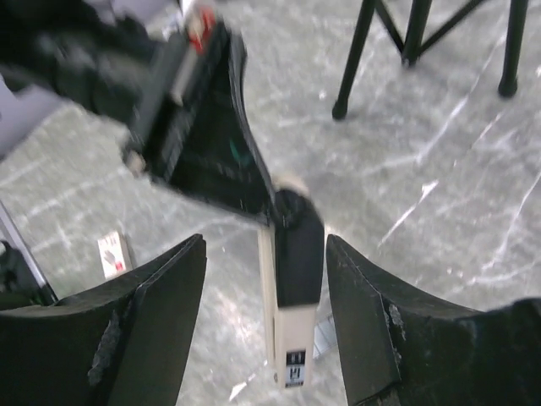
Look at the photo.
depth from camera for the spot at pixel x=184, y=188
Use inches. about 8.0 in
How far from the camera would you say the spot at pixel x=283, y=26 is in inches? about 19.0 in
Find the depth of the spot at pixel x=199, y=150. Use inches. about 7.9 in
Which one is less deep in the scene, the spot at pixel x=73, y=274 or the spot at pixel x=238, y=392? the spot at pixel x=238, y=392
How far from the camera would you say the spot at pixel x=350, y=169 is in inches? about 15.6 in
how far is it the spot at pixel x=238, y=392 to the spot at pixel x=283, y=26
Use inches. about 18.9 in
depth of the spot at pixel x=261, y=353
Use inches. about 14.0 in
